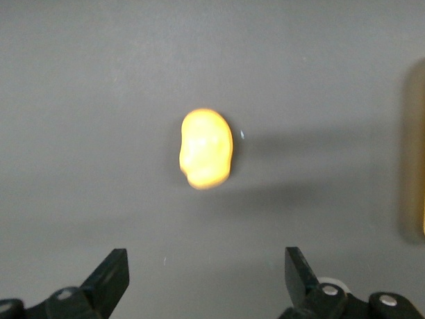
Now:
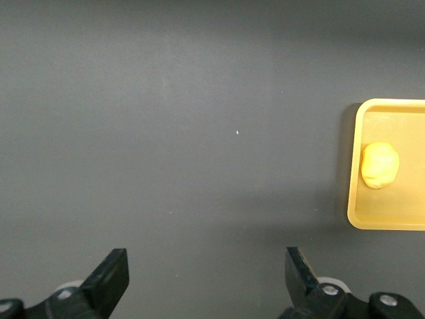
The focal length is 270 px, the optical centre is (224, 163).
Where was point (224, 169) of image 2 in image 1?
[230, 192]
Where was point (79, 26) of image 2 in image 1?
out of view
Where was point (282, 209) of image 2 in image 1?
[322, 234]
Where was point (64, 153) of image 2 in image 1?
out of view
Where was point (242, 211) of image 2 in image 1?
[265, 245]
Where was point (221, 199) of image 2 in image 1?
[233, 234]
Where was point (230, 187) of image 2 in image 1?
[243, 215]
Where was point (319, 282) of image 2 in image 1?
on the gripper
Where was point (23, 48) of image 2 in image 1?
out of view
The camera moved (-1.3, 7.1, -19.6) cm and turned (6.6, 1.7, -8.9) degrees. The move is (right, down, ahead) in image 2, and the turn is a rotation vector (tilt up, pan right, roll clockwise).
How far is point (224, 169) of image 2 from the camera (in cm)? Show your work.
Match in image 1: (230, 192)
Lens distortion: small
With the camera's turn undone = (230, 192) rotated by (-6.6, -1.7, 8.9) degrees = (215, 224)
Shift in y = 224 - 169 = 55 px
Pixels from centre = 224 - 163 = 61 px
Depth = (focal length × move down - pixels from centre × move ahead) / shift = (270 × 7.1 - 61 × (-19.6)) / 55 = (1917 - (-1195.6)) / 55 = 3112.6 / 55 = 56.6 cm
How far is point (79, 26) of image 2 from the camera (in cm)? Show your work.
Match in image 1: out of view, so can't triangulate
Depth by eye ≈ 52.7 cm
